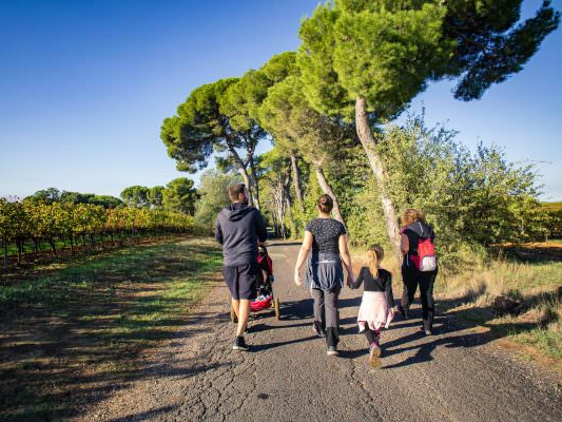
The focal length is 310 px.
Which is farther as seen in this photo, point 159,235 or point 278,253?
point 159,235

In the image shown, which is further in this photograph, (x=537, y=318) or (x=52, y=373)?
(x=537, y=318)

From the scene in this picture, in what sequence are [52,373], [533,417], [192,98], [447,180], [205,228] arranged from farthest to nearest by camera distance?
1. [205,228]
2. [192,98]
3. [447,180]
4. [52,373]
5. [533,417]

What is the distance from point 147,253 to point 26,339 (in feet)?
34.2

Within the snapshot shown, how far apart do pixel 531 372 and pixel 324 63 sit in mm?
9792

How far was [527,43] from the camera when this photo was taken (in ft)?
31.7

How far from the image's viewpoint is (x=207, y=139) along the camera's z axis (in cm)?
2598

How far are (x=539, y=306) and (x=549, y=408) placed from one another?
3040 mm

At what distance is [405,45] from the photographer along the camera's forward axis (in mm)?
8230

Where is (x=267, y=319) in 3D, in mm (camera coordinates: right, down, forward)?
(-254, 1935, 5502)

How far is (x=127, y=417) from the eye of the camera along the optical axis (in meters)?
2.73

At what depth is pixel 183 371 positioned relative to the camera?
3.59m

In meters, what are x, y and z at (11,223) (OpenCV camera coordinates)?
(-9.78, 0.44, 10.71)

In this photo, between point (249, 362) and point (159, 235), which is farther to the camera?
point (159, 235)

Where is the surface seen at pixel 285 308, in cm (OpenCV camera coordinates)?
(7, 193, 611)

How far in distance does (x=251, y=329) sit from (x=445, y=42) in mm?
8996

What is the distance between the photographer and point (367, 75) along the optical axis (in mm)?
8511

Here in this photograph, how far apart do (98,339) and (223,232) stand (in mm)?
2485

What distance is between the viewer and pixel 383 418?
107 inches

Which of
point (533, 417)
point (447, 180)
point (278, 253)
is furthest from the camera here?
point (278, 253)

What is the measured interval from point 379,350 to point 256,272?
177cm

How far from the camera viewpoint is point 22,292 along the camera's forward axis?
6354 millimetres

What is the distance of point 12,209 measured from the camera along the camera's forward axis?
10876mm
